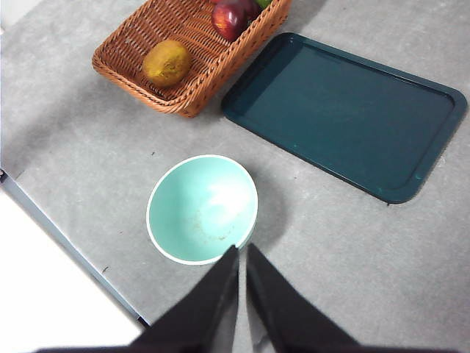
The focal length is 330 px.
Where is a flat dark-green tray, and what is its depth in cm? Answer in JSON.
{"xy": [344, 114], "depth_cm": 41.1}
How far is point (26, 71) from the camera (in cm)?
59.5
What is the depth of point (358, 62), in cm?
43.7
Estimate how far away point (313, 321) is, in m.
0.073
